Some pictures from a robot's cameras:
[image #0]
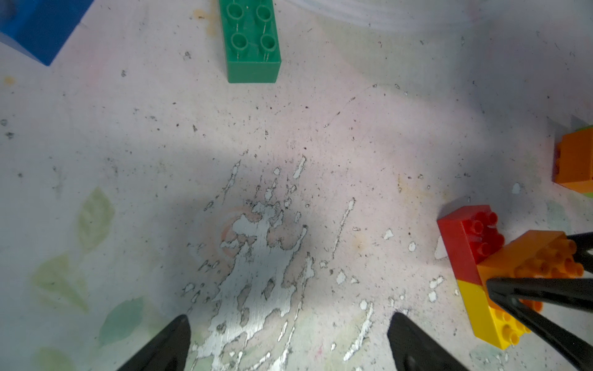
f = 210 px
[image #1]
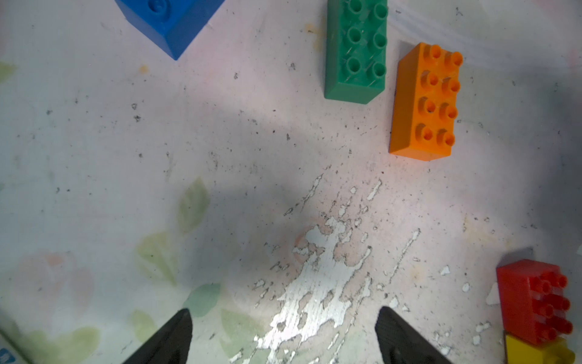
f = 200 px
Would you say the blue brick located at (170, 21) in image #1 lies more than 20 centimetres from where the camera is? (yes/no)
No.

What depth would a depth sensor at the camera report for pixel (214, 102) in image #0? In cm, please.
13.2 centimetres.

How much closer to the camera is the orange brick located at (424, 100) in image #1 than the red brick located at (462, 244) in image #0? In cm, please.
2.7 centimetres.

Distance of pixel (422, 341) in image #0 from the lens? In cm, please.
7.3 centimetres.

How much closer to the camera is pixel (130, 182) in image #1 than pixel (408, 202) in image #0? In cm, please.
4.4 centimetres.

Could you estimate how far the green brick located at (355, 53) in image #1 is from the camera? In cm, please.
12.2 centimetres.

